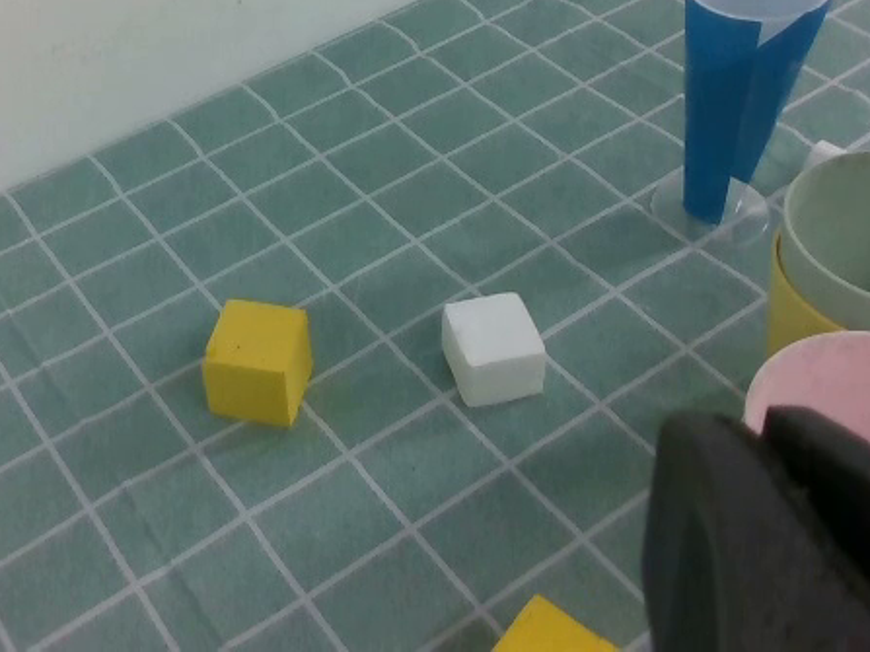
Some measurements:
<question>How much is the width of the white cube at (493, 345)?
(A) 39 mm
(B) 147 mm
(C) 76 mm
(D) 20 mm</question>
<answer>(A) 39 mm</answer>
